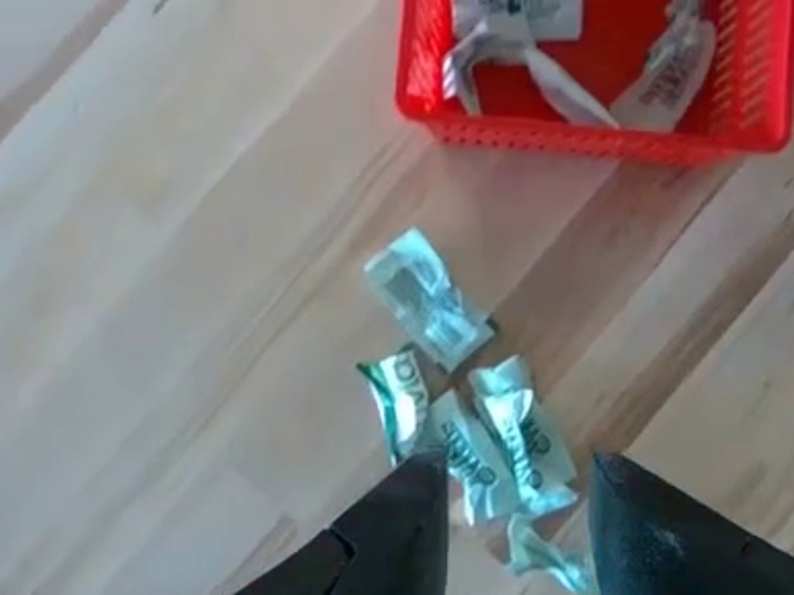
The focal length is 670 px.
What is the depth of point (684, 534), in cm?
7.6
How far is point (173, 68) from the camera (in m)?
0.303
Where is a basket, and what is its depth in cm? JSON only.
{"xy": [737, 120], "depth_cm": 28.2}
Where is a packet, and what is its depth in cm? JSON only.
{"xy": [446, 325], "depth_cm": 30.0}
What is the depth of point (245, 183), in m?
0.302
